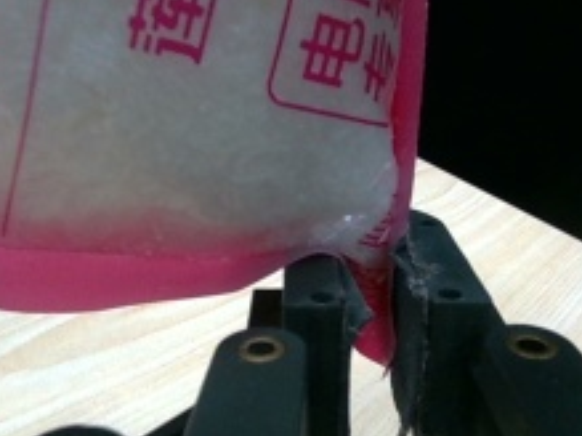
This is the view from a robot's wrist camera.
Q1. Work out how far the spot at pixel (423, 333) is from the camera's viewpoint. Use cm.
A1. 7.8 cm

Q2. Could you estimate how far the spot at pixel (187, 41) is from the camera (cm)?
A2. 7.4 cm

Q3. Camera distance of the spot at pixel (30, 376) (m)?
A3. 0.183 m

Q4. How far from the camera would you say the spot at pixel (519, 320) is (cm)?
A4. 24.6 cm

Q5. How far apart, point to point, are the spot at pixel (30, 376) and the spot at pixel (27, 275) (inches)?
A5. 4.5 in

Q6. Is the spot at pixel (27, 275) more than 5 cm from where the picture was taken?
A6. Yes

